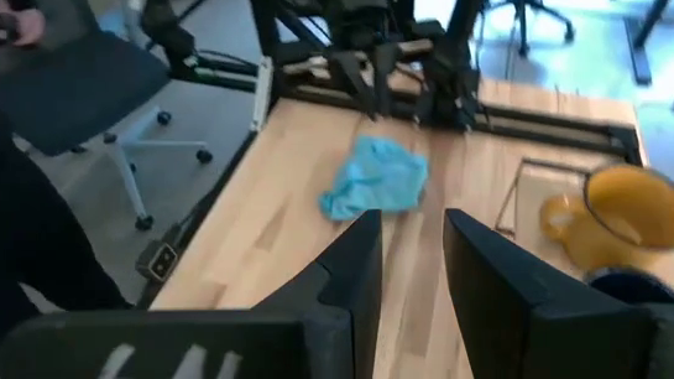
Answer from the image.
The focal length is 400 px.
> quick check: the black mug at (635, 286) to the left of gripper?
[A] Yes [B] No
B
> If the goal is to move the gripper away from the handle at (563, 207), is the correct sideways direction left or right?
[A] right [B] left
B
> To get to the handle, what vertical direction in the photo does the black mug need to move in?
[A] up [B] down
A
